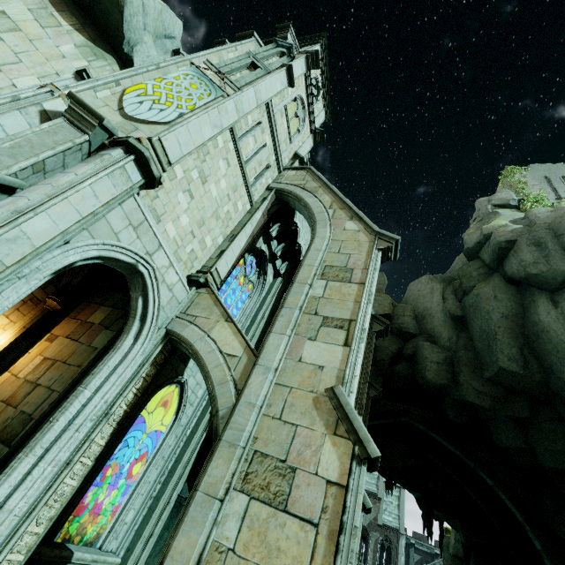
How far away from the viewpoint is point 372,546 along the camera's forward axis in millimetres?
40875

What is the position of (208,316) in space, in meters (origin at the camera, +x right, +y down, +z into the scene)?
(-2.09, 0.96, 8.02)

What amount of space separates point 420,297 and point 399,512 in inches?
1684

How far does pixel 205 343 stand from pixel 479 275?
54.0 feet

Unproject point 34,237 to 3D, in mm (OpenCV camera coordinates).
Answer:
(-4153, -763, 4738)

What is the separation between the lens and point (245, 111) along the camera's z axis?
1033 centimetres

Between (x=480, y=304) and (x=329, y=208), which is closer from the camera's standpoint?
(x=329, y=208)

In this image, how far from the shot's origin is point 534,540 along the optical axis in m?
12.9

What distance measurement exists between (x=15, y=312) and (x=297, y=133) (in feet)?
51.0

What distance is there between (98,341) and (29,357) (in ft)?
7.50

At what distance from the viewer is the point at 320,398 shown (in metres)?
5.69

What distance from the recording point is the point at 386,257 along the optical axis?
9188 mm

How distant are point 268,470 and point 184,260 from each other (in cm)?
634

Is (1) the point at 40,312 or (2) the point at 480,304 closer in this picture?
(1) the point at 40,312

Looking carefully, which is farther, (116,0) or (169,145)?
(116,0)

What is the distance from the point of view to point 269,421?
5.54 meters

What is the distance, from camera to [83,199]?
5.39m

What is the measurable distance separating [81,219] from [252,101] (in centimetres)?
815

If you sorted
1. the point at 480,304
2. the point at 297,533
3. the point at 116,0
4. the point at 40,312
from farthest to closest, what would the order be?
the point at 480,304, the point at 116,0, the point at 40,312, the point at 297,533

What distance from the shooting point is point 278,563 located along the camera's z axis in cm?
405

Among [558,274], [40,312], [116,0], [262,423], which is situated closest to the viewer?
[262,423]

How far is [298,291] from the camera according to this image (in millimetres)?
7930

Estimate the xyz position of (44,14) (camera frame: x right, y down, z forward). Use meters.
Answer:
(-8.54, -9.62, 10.14)
